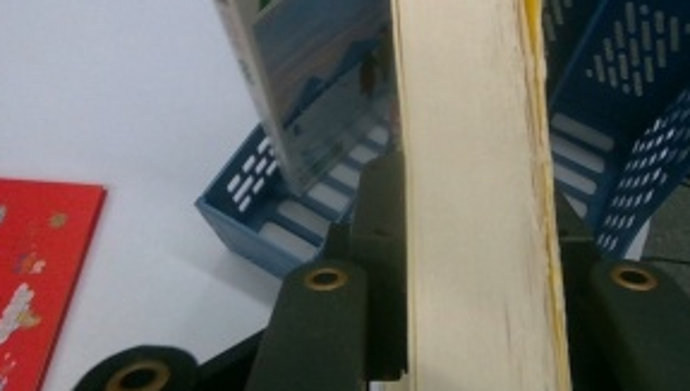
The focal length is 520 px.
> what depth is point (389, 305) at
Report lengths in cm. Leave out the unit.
7.8
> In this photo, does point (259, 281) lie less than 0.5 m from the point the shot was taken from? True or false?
True
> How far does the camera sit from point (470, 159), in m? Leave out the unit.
0.073
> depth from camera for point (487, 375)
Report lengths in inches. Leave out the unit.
2.6
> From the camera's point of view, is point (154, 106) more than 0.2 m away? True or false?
True
